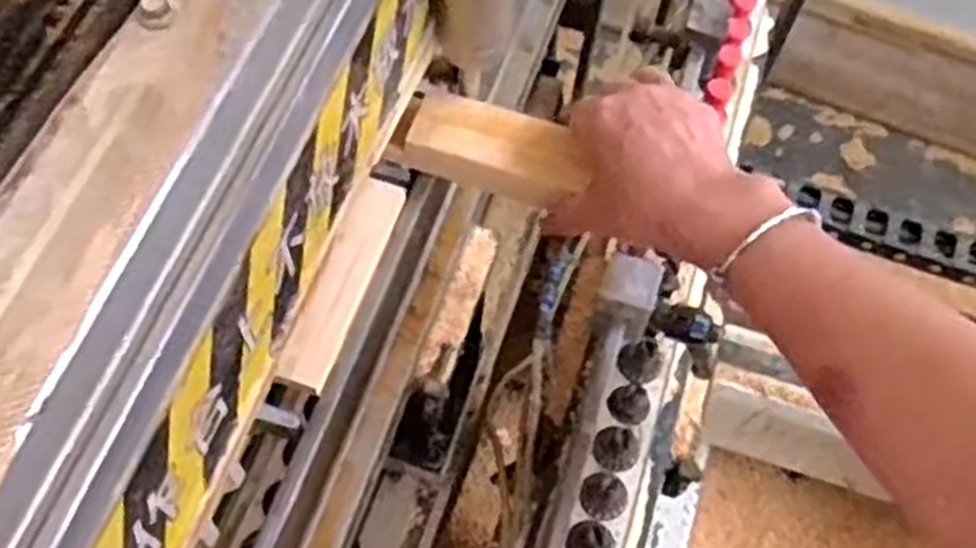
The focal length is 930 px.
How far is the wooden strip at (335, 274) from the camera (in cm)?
51.1
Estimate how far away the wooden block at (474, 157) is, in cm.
53.0
